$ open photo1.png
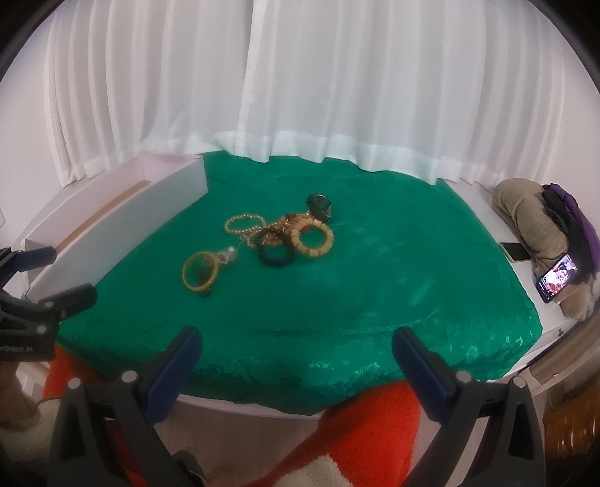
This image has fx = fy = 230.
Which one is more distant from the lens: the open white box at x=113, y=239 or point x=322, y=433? open white box at x=113, y=239
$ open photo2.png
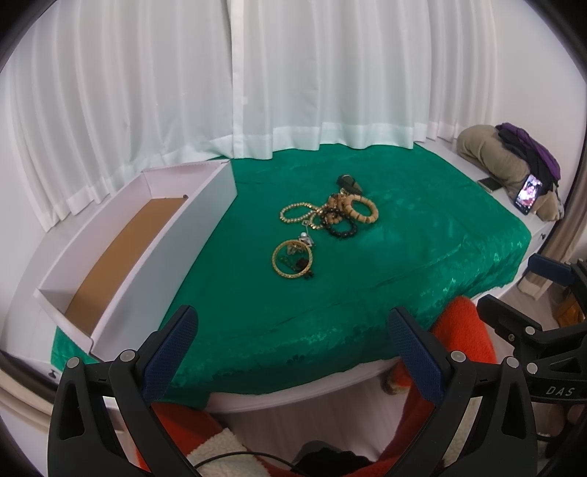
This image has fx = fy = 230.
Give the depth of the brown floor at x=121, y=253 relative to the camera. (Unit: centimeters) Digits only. 43.6
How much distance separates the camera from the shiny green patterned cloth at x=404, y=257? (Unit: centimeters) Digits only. 36.8
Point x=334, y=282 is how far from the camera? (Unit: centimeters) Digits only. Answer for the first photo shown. 35.1
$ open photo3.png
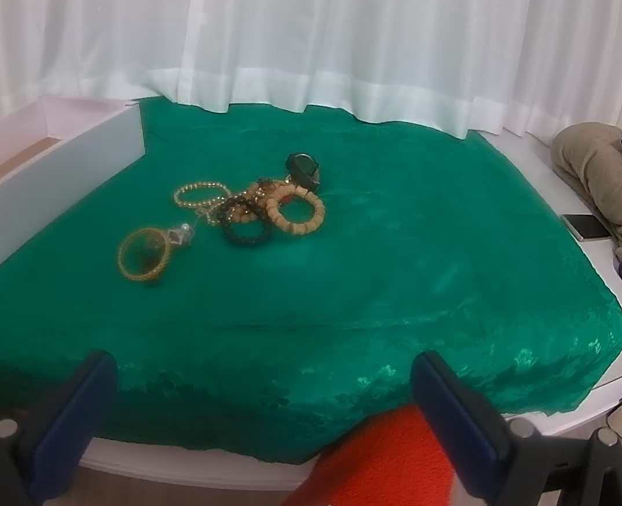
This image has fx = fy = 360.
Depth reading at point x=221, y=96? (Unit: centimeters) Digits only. 70.7
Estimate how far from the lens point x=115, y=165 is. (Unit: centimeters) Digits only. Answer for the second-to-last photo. 65.5
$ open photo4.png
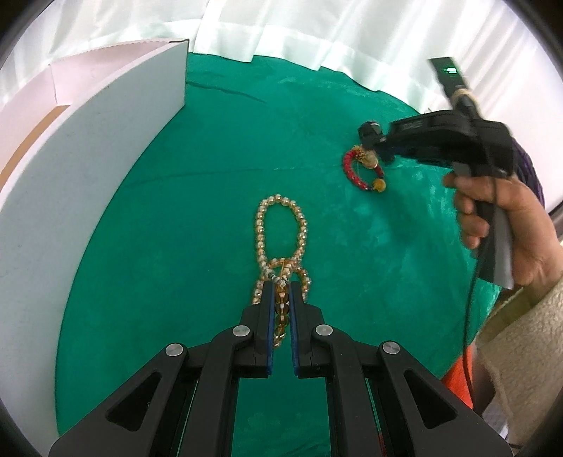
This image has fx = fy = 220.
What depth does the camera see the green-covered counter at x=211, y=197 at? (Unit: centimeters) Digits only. 18.4
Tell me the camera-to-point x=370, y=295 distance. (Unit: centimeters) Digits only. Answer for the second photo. 31.6
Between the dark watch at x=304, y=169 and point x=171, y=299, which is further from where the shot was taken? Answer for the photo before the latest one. dark watch at x=304, y=169
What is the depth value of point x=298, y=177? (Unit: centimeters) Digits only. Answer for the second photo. 61.4
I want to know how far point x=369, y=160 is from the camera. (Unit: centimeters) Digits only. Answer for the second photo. 67.4
